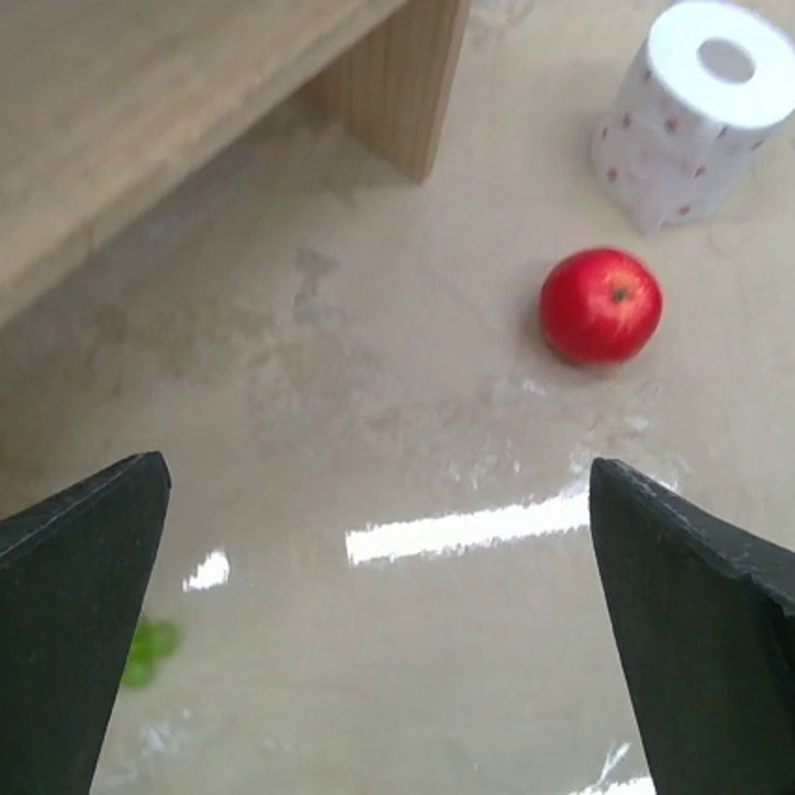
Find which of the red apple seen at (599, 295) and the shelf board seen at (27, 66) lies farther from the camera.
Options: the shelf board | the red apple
the red apple
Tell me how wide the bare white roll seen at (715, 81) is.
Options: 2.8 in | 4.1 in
4.1 in
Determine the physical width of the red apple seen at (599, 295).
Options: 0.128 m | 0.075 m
0.075 m
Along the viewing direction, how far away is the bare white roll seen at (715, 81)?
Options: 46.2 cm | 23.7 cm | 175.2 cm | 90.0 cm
46.2 cm
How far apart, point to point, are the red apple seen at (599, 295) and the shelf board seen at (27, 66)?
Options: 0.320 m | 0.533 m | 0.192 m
0.320 m
